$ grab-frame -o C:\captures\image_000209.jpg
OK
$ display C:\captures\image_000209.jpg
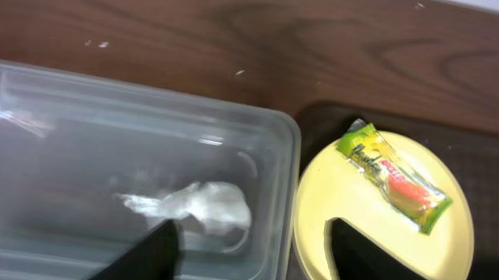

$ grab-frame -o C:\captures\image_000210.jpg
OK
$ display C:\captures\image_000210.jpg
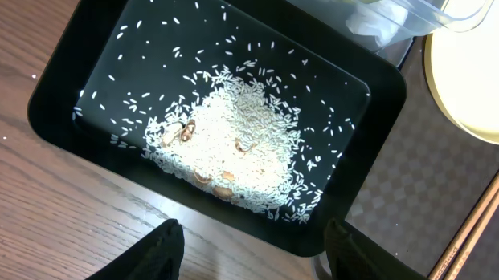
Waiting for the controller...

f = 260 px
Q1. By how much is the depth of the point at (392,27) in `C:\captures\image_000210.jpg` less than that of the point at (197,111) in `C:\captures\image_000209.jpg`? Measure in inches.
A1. 2.9 in

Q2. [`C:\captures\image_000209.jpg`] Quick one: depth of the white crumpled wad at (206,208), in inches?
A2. 10.2 in

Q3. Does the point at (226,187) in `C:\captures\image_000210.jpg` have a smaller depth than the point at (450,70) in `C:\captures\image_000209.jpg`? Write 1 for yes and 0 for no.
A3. 1

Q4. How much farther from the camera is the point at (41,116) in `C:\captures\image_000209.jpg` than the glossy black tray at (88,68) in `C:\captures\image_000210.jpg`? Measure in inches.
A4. 1.7 in

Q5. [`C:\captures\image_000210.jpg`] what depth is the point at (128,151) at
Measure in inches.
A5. 9.6 in

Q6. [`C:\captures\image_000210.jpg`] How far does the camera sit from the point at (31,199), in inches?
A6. 9.5 in

